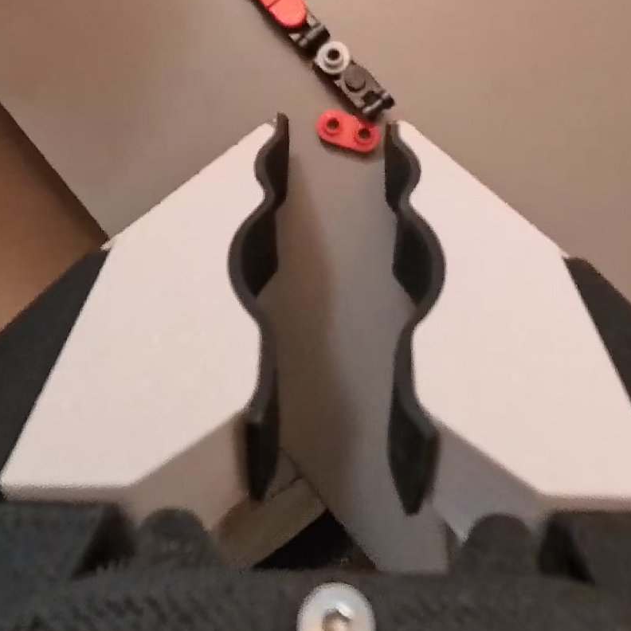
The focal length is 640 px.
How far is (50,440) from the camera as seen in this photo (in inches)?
2.88

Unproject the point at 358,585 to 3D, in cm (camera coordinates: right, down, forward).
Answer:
(0.4, 2.1, 5.8)

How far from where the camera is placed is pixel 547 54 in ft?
0.49

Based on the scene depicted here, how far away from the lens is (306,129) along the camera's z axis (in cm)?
15.5

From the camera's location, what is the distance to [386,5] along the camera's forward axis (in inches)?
5.94

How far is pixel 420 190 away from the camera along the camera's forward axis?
104 mm

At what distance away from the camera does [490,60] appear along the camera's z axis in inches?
5.97

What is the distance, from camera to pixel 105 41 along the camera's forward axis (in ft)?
0.51

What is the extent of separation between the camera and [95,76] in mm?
155

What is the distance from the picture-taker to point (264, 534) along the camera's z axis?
17.8cm
